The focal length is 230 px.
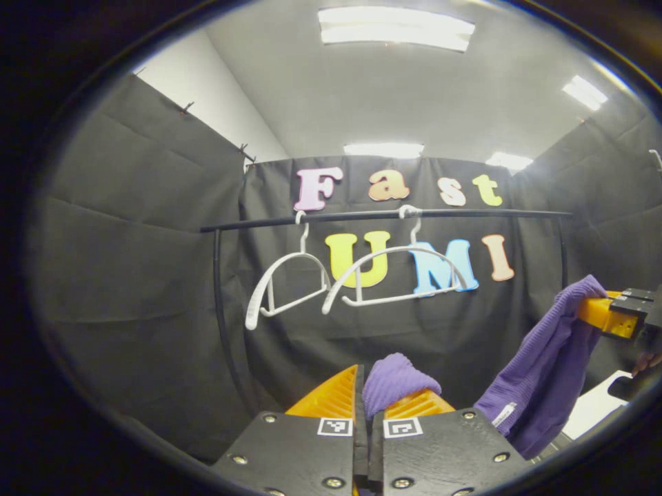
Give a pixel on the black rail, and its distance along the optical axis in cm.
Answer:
(390, 215), 42.6 cm

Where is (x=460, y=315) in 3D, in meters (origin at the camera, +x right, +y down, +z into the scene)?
(0.571, 0.349, 0.818)

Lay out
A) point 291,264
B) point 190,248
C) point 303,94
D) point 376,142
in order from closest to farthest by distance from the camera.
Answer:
point 190,248, point 291,264, point 303,94, point 376,142

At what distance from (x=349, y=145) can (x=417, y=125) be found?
99.2 cm

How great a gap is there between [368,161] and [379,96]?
1.389 m

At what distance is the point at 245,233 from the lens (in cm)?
120.3

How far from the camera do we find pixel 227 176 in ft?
3.842

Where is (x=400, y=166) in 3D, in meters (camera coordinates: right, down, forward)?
(0.394, -0.546, 1.160)

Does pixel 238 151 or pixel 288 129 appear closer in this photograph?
pixel 238 151

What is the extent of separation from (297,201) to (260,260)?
43.1 centimetres

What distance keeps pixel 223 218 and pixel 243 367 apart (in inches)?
35.97

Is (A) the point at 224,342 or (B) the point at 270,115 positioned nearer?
(A) the point at 224,342

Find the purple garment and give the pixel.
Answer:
[545, 365]

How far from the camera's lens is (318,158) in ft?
4.400

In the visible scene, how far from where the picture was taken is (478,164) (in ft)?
3.634

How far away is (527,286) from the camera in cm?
78.5

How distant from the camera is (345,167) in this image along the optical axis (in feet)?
4.249

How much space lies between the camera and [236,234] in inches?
46.45

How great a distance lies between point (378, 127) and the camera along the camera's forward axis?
237.5 cm
